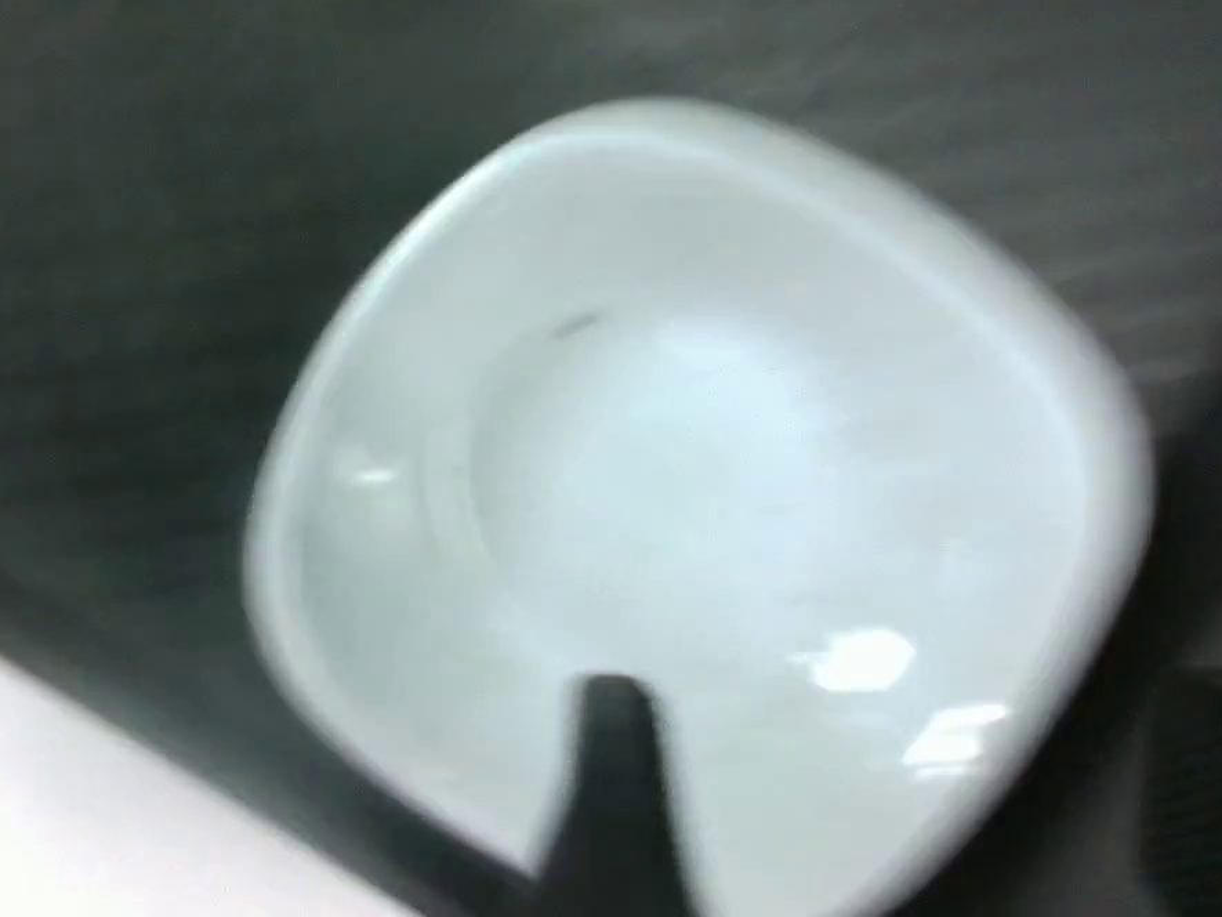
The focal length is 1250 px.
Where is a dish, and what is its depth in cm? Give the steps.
Pixel: (693, 475)
Endpoints: (487, 850), (901, 187)
Size in pixels = √((901 − 487)² + (850 − 187)²) = 782 px
Actual size ≈ 13.6 cm
Depth = focal length × actual size / size in pixels = 1250 × 13.6 / 782 = 21.7 cm
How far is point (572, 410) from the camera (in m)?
0.21
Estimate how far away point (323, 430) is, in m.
0.20
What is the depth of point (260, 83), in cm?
21.3
